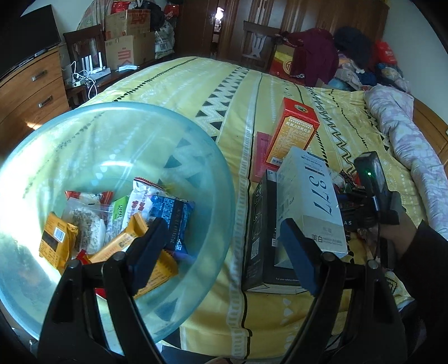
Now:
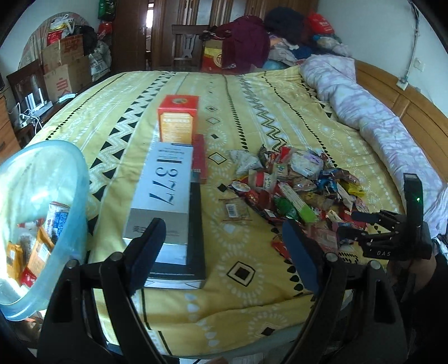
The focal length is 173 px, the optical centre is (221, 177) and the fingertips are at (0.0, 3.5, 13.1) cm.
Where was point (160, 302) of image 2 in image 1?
[261, 306]
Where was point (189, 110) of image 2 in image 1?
[313, 121]
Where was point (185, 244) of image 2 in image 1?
[347, 253]
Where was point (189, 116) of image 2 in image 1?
[312, 127]
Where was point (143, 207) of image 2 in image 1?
[313, 215]
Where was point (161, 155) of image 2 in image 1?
[306, 163]
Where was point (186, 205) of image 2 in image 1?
[340, 219]
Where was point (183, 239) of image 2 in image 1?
[345, 249]
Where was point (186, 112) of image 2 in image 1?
[310, 123]
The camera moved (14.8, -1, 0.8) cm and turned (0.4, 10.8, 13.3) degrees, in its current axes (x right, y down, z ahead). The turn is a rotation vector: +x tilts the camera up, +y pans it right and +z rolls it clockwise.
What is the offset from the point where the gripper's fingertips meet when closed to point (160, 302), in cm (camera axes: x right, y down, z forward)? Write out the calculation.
Same point in image 1: (261, 306)
Lens distortion: too large to triangulate
Depth by eye ~ 18.9 cm
Right of the camera ~ -8.7 cm
Down from the camera ~ 18.0 cm
Offset = (right, down, depth) - fingertips = (-8.7, 18.0, 18.9) - (0.0, 3.5, 13.1) = (-8.7, 14.5, 5.8) cm
Would the fingertips close on that exact spot? no
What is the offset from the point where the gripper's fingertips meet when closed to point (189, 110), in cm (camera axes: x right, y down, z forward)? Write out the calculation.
Same point in image 1: (313, 121)
Lens distortion: too large to triangulate
Depth by eye ~ 29.4 cm
Right of the camera ~ -5.8 cm
Down from the camera ~ -12.3 cm
Offset = (right, down, depth) - fingertips = (-5.8, -12.3, 29.4) - (0.0, 3.5, 13.1) = (-5.8, -15.8, 16.3) cm
Would the fingertips close on that exact spot? no
